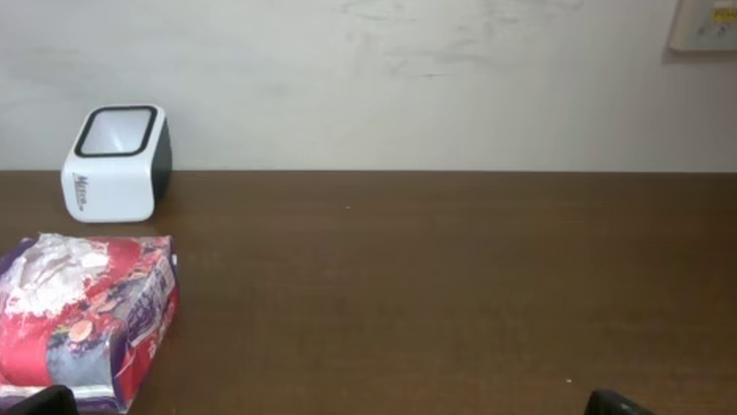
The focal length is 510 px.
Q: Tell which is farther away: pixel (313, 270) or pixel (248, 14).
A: I'd go with pixel (248, 14).
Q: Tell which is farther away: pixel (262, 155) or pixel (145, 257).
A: I'd go with pixel (262, 155).
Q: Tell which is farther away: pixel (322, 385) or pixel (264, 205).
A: I'd go with pixel (264, 205).
